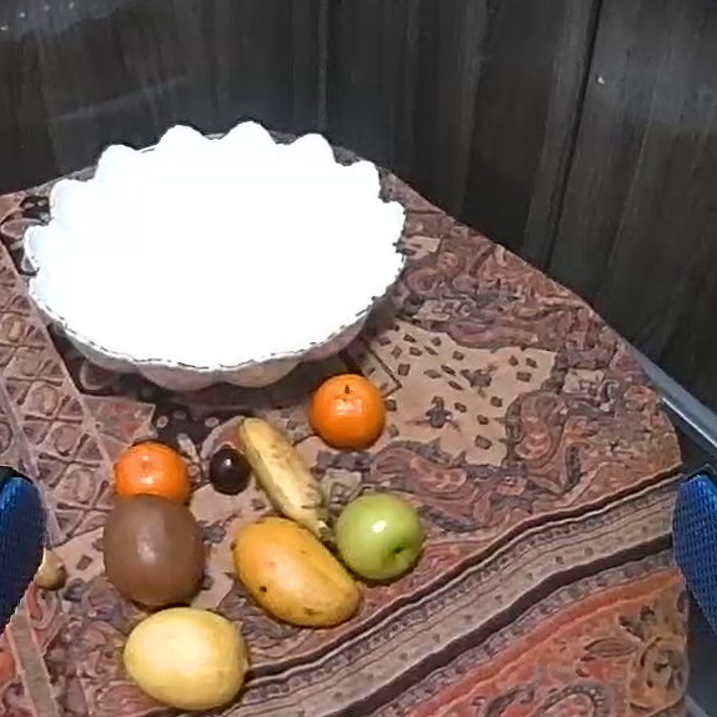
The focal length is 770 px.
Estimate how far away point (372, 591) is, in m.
0.407
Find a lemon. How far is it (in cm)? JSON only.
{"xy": [185, 657], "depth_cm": 32.8}
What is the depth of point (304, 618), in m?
0.377
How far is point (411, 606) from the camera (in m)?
0.400
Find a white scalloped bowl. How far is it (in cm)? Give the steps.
Position in the image: (66, 247)
Edge pixels: (32, 272), (399, 240)
Size in pixels = sqrt((399 - 32)^2 + (272 - 240)^2) = 368 px
Real size: about 27.7 cm
Distance = focal length * real size / size in pixels = 770 * 27.7 / 368 = 58.0 cm
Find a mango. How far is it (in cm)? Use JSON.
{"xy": [294, 570], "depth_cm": 38.6}
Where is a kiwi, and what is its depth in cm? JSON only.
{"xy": [154, 551], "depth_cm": 37.8}
